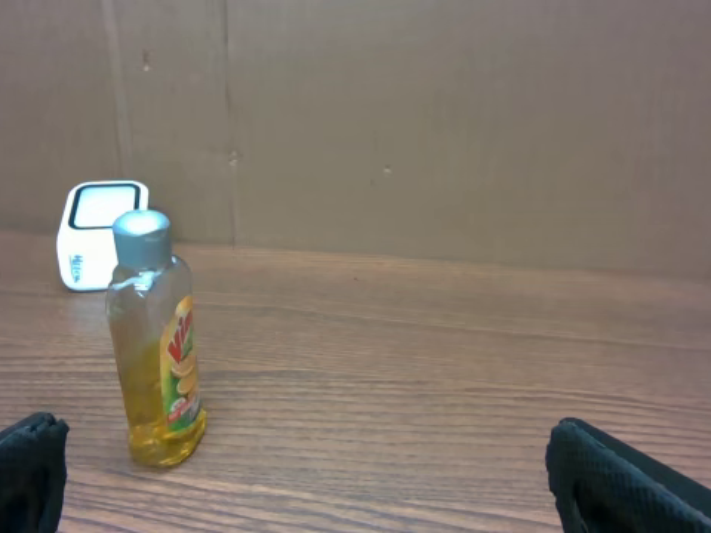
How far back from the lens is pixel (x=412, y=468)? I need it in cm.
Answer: 32 centimetres
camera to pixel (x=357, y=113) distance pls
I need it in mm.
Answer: 562 millimetres
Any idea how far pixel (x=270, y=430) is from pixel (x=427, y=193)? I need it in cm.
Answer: 36 centimetres
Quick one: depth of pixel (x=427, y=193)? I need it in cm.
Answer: 60 centimetres
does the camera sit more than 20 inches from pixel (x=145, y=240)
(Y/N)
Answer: N
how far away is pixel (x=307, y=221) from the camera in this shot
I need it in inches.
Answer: 25 inches
